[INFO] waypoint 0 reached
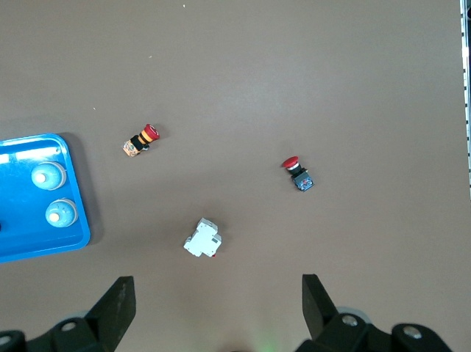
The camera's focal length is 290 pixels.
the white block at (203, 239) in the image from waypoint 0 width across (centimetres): 7
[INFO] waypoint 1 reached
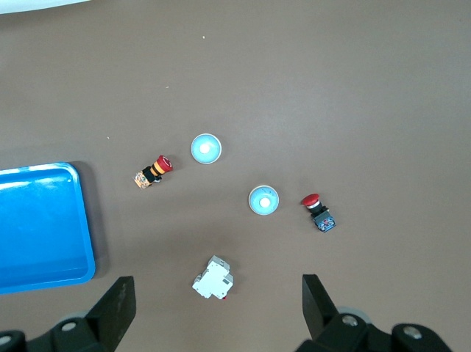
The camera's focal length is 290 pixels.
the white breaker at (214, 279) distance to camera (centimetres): 60
